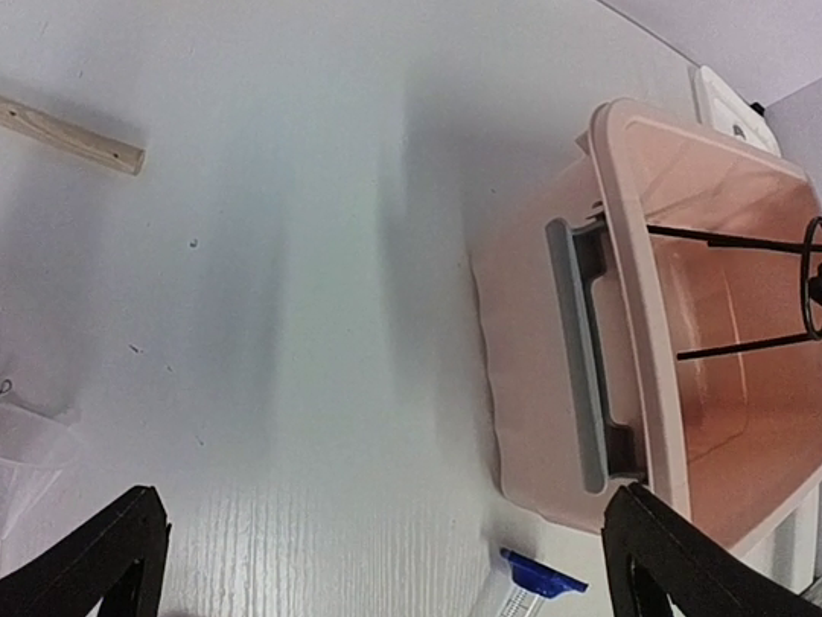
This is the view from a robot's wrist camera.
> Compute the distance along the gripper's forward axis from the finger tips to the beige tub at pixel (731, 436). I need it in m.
roughly 0.19 m
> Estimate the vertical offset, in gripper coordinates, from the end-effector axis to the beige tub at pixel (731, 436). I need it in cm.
down: 20 cm
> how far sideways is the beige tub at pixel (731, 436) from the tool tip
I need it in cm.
right: 29 cm
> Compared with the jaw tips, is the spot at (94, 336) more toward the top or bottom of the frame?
top
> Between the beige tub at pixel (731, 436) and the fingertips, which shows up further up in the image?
the beige tub at pixel (731, 436)
